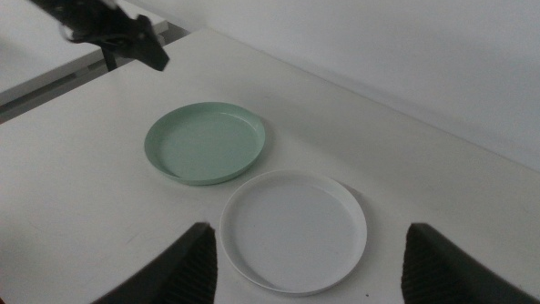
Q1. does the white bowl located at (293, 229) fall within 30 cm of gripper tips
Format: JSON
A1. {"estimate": false}

